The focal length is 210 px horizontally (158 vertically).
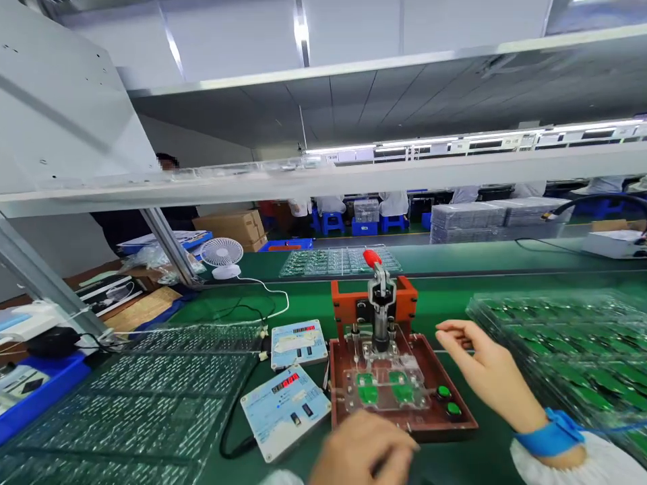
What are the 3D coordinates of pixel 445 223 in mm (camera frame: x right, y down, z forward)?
(1254, -268, 2144)

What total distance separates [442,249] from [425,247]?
0.086 m

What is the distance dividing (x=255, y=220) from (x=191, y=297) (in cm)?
167.3

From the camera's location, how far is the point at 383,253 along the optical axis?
3.304ft

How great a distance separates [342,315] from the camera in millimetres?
317

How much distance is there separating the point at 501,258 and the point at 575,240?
370 millimetres

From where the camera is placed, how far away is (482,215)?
2.095 metres

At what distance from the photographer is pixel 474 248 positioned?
1126 millimetres

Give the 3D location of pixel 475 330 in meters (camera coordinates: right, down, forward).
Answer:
(0.201, 0.156, 0.276)

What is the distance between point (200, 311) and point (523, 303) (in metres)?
0.983

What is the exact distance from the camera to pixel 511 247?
1109 mm

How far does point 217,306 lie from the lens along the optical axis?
2.620 feet

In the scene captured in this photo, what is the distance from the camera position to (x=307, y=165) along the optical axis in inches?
12.24

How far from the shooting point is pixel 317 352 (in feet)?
1.482

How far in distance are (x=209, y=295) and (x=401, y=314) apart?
2.827ft

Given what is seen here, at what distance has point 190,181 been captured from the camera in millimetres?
336

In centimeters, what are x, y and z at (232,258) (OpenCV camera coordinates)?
(-39.7, 9.5, 93.4)
